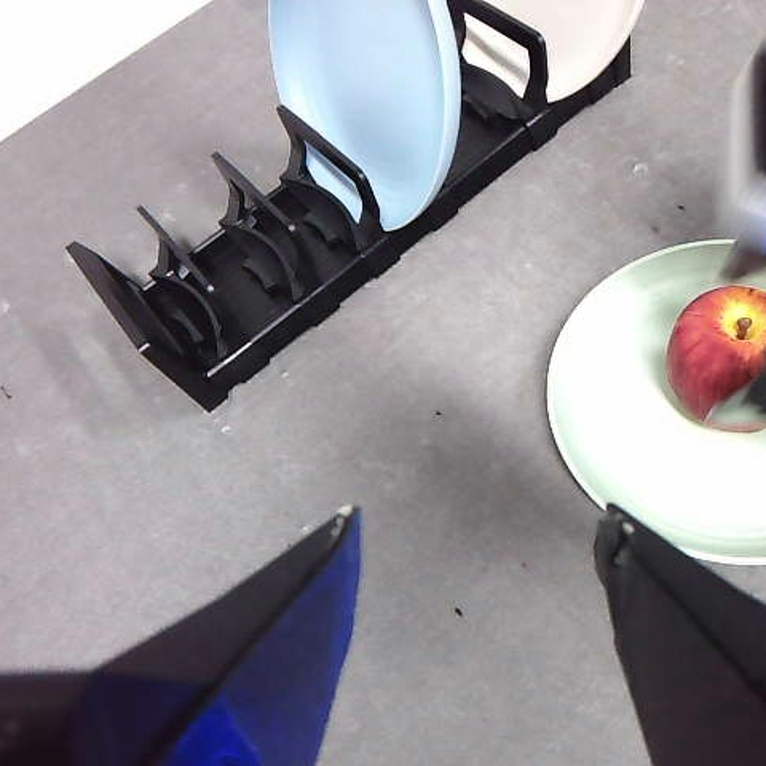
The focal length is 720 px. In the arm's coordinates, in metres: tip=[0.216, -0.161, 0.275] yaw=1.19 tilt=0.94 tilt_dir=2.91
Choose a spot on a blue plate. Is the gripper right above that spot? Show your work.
Blue plate: pixel (364, 102)
Where the gripper would land: (594, 729)
Offset right in the image ≈ -0.117 m
Offset up in the image ≈ 0.389 m
Image right, in the arm's axes = (cos(yaw), sin(yaw)) = (cos(1.19), sin(1.19)) = (0.372, 0.928)
Image up, in the arm's axes = (-sin(yaw), cos(yaw)) = (-0.928, 0.372)
Move = offset right · image right + offset up · image up = -0.117 · (0.372, 0.928) + 0.389 · (-0.928, 0.372) = (-0.405, 0.036) m
New position = tip + move = (0.216, -0.161) + (-0.405, 0.036) = (-0.189, -0.125) m
Distance to move = √((-0.405)² + 0.036²) = 0.407 m
Lined up (within 0.02 m)? 0.407 ≥ 0.02, so no
